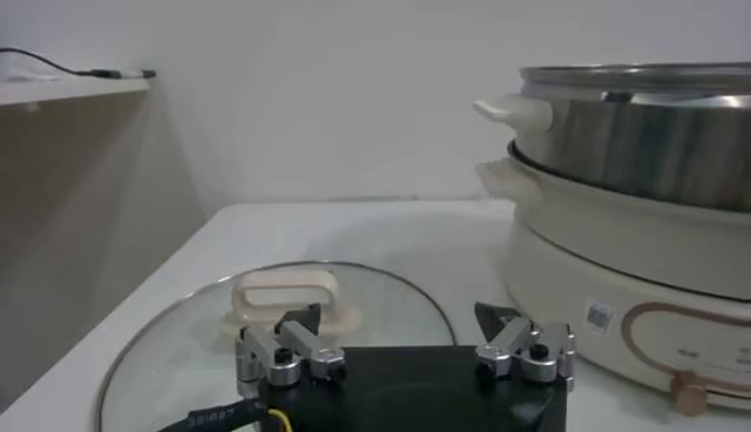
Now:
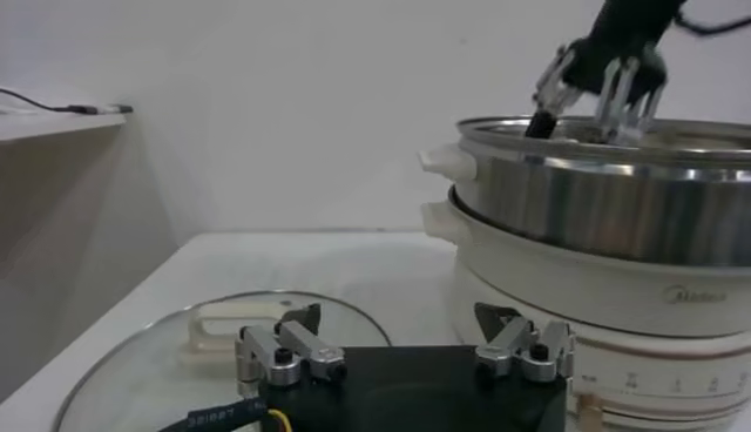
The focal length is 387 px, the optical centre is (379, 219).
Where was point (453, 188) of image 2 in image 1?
[513, 144]
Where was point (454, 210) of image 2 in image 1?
[519, 166]
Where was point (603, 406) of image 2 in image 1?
[707, 386]
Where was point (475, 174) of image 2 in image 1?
[551, 121]
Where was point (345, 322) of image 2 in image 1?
[391, 294]
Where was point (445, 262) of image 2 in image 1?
[490, 230]
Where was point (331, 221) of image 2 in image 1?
[365, 190]
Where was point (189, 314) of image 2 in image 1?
[230, 283]
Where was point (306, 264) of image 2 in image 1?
[343, 234]
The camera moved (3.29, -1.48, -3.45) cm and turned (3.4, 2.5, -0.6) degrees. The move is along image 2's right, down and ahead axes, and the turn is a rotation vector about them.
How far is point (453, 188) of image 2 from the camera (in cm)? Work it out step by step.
Same point in image 1: (513, 144)
Lens distortion: small
Without the rotation = (513, 144) rotated by (-3.4, -2.5, 0.6) degrees = (494, 170)
Disparity in x = 494 - 453 = 41 px
Pixels from centre = 494 - 379 = 115 px
Depth = (focal length · move right - pixels from centre · move ahead) / disparity = (387 · 3.29 - 115 · (-3.45)) / 41 = (1273.23 - (-396.75)) / 41 = 1669.98 / 41 = 40.7 cm
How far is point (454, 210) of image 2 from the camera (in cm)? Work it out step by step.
Same point in image 1: (519, 166)
Lens distortion: small
Without the rotation = (519, 166) rotated by (-3.4, -2.5, 0.6) degrees = (500, 191)
Disparity in x = 500 - 454 = 46 px
Pixels from centre = 500 - 379 = 121 px
Depth = (focal length · move right - pixels from centre · move ahead) / disparity = (387 · 3.29 - 121 · (-3.45)) / 46 = (1273.23 - (-417.45)) / 46 = 1690.68 / 46 = 36.8 cm
